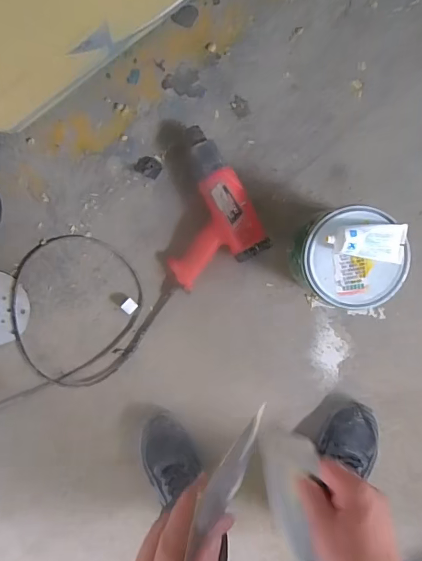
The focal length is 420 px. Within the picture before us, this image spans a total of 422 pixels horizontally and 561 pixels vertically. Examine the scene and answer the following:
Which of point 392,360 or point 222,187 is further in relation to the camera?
point 392,360

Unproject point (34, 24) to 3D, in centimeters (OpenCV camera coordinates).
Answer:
(-21.4, -31.1, 50.4)

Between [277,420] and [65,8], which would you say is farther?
[277,420]

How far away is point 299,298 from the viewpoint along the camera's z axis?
2.619 feet

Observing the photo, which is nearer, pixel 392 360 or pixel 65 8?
pixel 65 8

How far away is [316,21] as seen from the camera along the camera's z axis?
752 millimetres

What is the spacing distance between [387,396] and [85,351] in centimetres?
60.5

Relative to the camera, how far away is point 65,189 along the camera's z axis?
2.593 ft

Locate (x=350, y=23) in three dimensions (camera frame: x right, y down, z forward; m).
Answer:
(0.253, -0.467, 0.753)

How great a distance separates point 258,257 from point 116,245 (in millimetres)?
274

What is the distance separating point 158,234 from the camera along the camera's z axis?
2.654ft

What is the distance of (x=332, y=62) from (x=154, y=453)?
813mm

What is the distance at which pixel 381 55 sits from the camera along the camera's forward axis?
0.76 meters

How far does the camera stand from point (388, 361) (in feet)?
2.67

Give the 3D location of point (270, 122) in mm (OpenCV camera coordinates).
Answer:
(112, -295, 773)

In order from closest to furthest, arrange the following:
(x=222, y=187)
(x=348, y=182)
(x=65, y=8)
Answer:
1. (x=65, y=8)
2. (x=222, y=187)
3. (x=348, y=182)

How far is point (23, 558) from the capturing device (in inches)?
35.08

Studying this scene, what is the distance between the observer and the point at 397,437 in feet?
2.69

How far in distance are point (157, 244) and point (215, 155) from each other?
0.683 feet

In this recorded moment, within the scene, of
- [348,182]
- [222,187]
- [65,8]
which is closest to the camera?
[65,8]

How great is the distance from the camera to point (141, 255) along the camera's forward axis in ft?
2.64

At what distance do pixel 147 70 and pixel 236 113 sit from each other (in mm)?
179

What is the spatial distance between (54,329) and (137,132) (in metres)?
0.42
